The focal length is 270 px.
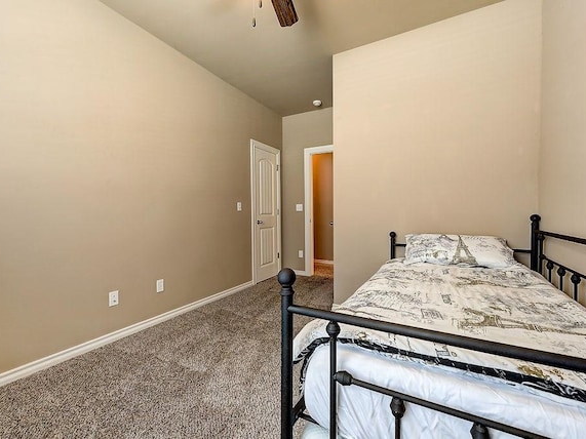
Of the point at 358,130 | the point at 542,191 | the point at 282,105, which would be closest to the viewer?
the point at 542,191

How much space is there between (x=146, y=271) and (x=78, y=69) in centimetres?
167

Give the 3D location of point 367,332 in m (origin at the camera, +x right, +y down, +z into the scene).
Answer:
(0.24, 0.37, 0.90)

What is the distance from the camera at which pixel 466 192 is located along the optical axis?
2.36m

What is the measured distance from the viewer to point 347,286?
9.40 ft

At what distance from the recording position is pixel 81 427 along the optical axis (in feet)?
4.31

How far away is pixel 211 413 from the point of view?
140 cm

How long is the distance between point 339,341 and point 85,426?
4.51 ft

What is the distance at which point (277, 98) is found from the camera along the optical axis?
3.89m

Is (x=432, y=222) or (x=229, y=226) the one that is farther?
(x=229, y=226)

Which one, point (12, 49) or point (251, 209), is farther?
point (251, 209)

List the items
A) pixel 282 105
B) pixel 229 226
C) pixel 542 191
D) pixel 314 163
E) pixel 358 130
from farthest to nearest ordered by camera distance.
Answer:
pixel 314 163, pixel 282 105, pixel 229 226, pixel 358 130, pixel 542 191

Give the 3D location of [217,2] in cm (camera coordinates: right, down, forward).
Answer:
(-59, -169, 213)

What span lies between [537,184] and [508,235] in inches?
17.3

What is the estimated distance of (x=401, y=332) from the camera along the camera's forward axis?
28.8 inches

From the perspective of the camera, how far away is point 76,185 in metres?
1.99

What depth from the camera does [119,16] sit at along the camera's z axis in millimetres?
2248

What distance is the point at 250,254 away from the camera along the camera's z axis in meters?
3.84

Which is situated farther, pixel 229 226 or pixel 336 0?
pixel 229 226

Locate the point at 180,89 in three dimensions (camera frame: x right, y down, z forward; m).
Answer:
(-1.16, -1.33, 2.80)

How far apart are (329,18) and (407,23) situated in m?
0.70

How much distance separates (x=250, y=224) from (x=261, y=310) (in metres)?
1.35

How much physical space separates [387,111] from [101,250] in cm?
279
